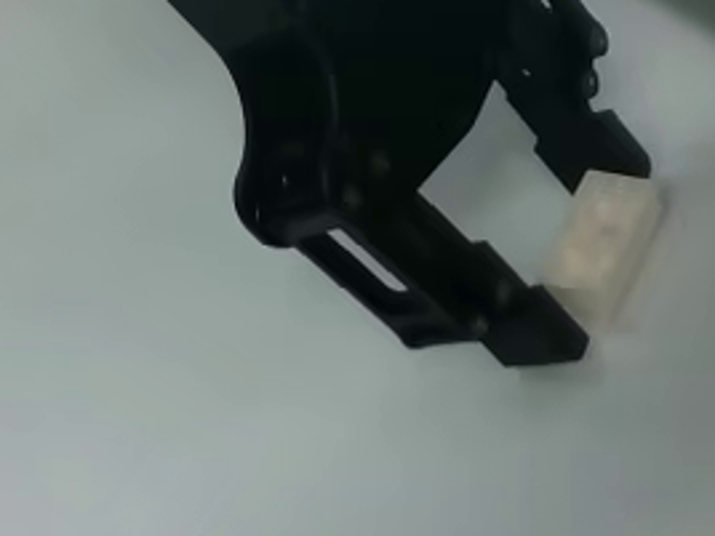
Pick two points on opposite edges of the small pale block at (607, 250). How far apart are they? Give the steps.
Physical size ≈ 1.9 cm
Edges: (561, 231), (644, 266)
Apparent size = √((644 − 561)² + (266 − 231)²) = 90 px
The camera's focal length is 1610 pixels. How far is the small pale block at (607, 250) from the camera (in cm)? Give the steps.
Distance from the camera = focal length × physical size / apparent size = 1610 × 1.9 / 90 = 34.0 cm
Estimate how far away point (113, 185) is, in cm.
41.2
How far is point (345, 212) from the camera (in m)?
0.27
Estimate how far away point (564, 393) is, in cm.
33.0
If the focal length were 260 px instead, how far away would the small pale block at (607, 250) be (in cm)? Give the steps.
Distance from the camera = focal length × physical size / apparent size = 260 × 1.9 / 90 = 5.5 cm
